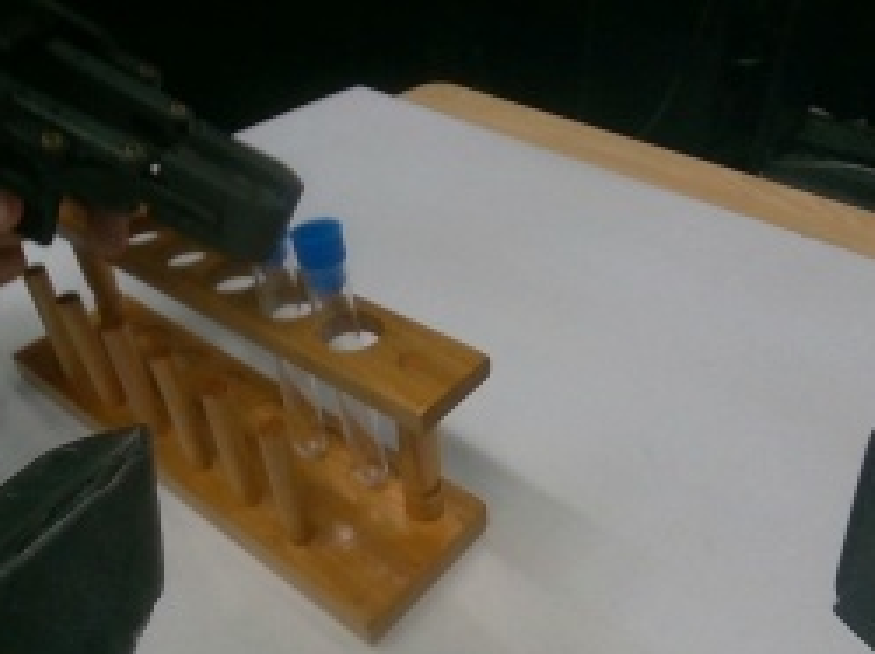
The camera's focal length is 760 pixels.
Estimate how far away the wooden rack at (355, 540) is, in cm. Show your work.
True size ~ 17.5 cm
Edge pixels: (119, 261), (473, 536)
Size in the image = sqrt((473 - 119)**2 + (536 - 261)**2) = 448 px
Distance = focal length * true size / size in the image = 760 * 17.5 / 448 = 29.7 cm
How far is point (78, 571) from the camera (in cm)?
7.1
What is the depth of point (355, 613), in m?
0.257
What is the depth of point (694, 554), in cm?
28.6
